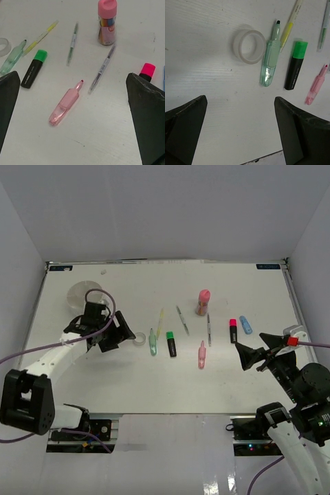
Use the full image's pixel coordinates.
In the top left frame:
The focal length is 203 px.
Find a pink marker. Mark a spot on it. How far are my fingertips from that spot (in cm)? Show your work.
Where the fingertips would meet: pixel (72, 77), depth ≈ 14.9 cm
Pink marker: pixel (65, 103), depth ≈ 42.1 cm
Ahead = object depth − fingertip depth = 42.1 − 14.9 = 27.2 cm
Right of the fingertips ≈ -2.6 cm
Down from the fingertips ≈ 8.5 cm
Total distance = √(ahead² + right² + down²) = √(27.2² + (-2.6)² + 8.5²) = 28.6 cm
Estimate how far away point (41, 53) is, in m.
0.511
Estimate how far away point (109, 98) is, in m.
0.432
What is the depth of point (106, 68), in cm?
48.3
